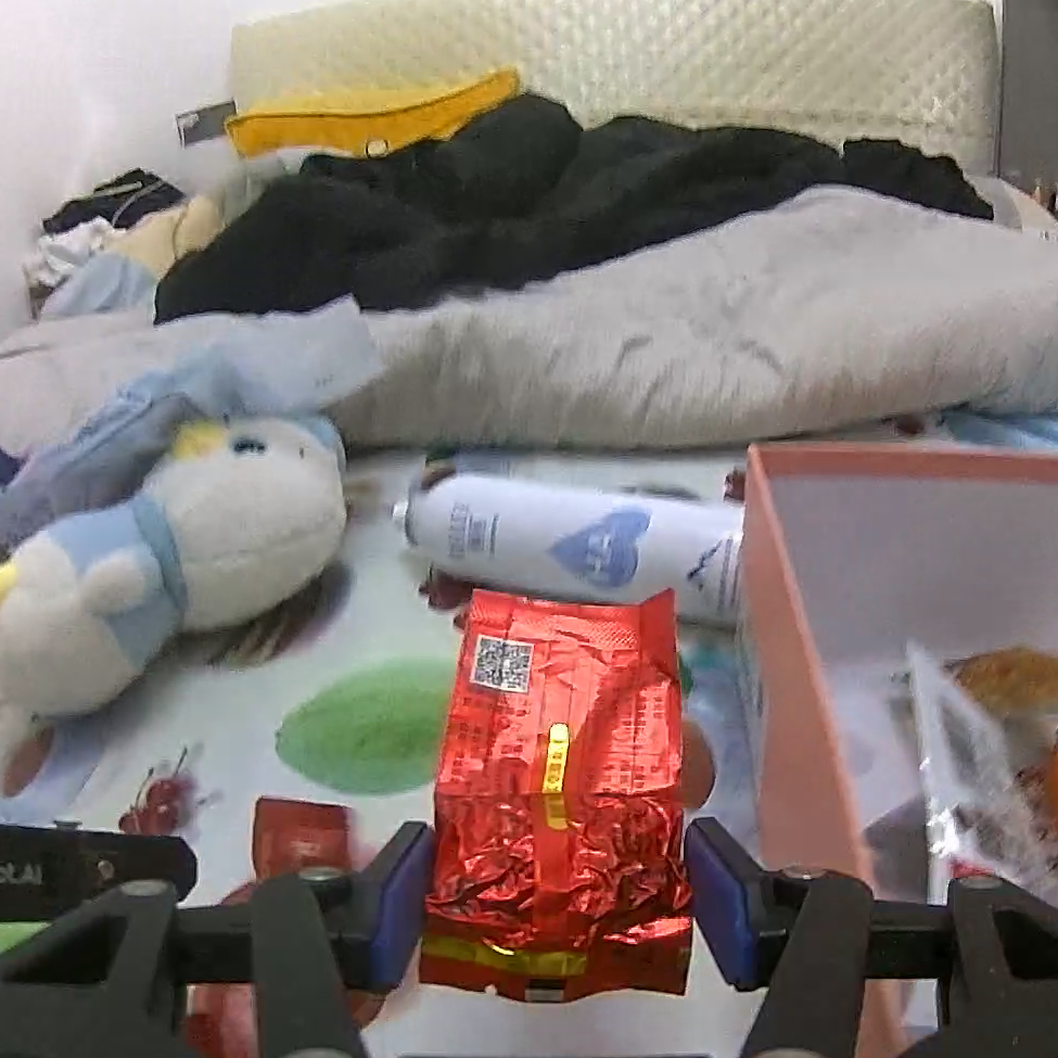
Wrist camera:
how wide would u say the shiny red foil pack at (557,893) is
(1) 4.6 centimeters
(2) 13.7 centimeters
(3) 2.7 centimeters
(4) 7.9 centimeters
1
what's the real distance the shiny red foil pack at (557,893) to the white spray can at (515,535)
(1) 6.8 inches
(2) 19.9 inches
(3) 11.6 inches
3
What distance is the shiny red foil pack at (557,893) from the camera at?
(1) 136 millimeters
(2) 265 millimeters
1
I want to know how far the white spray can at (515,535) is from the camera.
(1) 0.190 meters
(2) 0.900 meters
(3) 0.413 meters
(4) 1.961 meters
3
